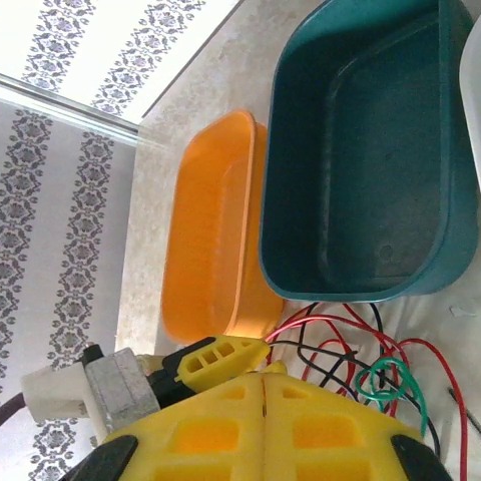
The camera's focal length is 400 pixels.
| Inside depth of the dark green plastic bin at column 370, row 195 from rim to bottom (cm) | 6.2cm |
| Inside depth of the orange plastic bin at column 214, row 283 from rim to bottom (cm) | 6.3cm |
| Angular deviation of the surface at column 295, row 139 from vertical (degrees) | 3° |
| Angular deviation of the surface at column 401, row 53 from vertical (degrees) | 90° |
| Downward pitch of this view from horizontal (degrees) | 33° |
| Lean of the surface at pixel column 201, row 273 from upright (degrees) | 7° |
